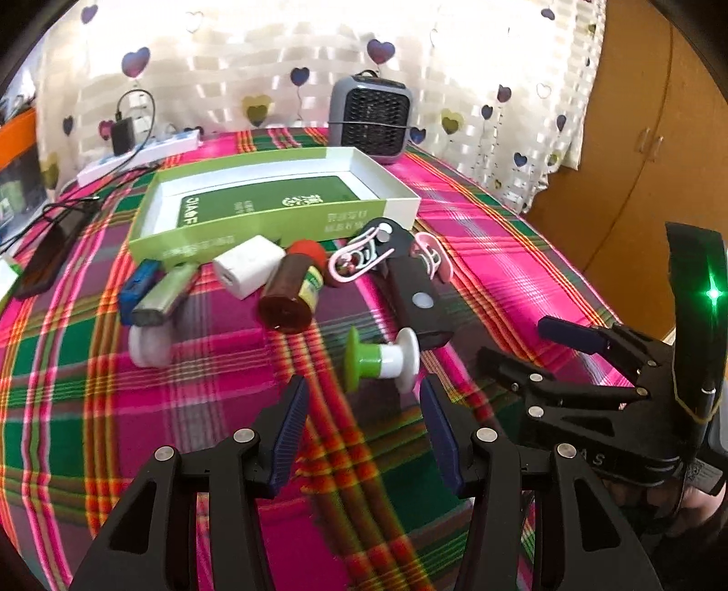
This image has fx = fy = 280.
Which is at a greater distance from the camera, the spot at x=270, y=200 or the spot at x=555, y=158?
=> Looks like the spot at x=555, y=158.
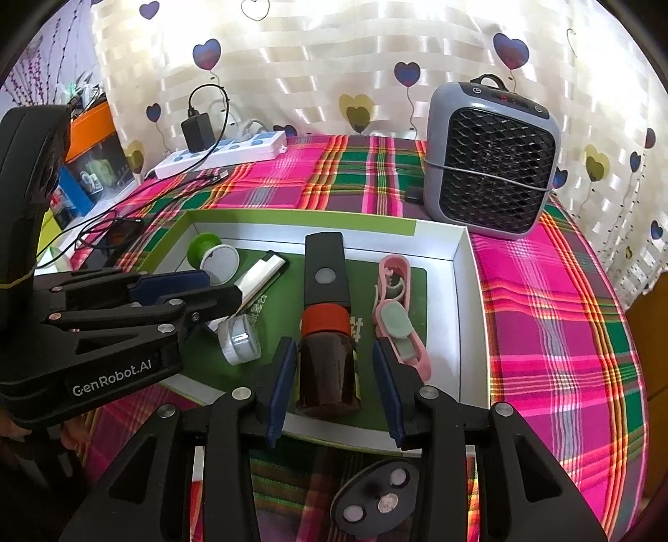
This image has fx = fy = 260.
Which is at a greater distance from the camera, the spot at x=244, y=176 or the spot at x=312, y=201?
=> Looks like the spot at x=244, y=176.
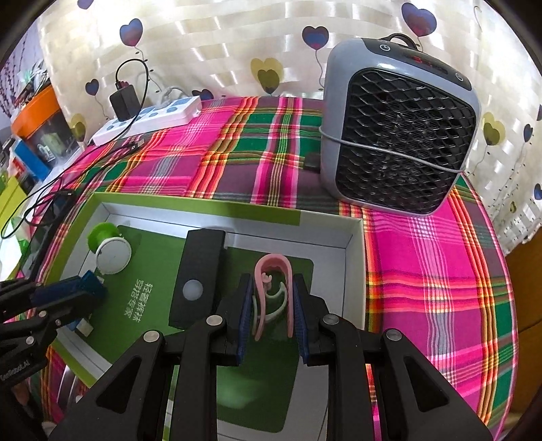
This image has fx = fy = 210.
Which is at a greater distance from the camera, the spot at x=138, y=252 or the spot at x=430, y=111?
=> Looks like the spot at x=138, y=252.
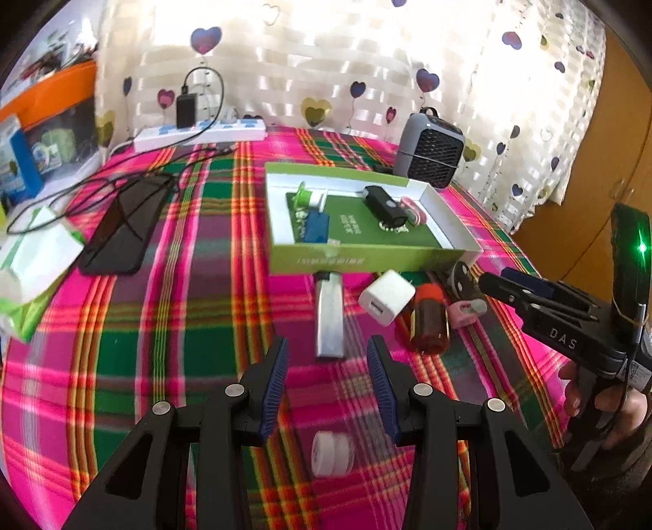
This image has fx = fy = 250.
Which is at a greater distance from the camera, the spot at x=393, y=486 or the spot at x=477, y=130?
=> Looks like the spot at x=477, y=130.
